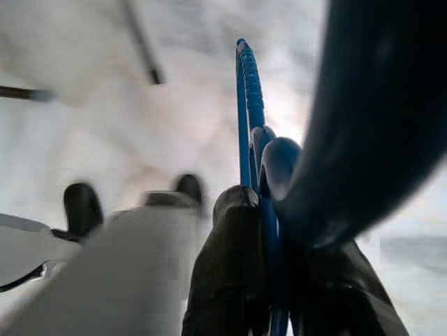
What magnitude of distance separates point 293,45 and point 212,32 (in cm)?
16.7

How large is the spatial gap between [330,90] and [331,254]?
3.9 centimetres

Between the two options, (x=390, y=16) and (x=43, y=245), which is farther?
(x=43, y=245)

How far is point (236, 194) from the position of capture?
8.5 centimetres

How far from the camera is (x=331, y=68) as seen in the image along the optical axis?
61mm

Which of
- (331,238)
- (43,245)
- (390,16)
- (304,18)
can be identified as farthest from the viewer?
(304,18)

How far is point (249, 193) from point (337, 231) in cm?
2.6

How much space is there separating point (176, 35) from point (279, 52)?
211mm

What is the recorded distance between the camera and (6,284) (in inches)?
13.86

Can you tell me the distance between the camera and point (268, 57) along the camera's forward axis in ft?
1.898

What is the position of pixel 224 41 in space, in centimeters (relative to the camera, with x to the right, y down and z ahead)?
(0.1, -25.1, 57.1)

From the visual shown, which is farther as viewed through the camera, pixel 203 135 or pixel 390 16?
pixel 203 135

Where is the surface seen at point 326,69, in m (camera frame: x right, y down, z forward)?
(0.022, -0.021, 0.062)

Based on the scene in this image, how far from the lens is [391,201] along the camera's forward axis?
2.49 inches

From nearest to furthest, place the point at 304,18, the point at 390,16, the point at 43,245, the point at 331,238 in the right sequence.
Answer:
the point at 390,16 < the point at 331,238 < the point at 43,245 < the point at 304,18

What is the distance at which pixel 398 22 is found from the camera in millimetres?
49

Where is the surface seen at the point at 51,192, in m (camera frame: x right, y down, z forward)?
(-0.371, 0.057, 0.602)

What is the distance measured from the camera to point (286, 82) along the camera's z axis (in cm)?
58.5

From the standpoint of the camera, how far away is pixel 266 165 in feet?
0.267

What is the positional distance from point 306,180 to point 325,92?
0.071ft

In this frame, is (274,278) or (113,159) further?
(113,159)

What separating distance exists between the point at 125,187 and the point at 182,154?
143 mm

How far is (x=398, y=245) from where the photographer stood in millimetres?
642
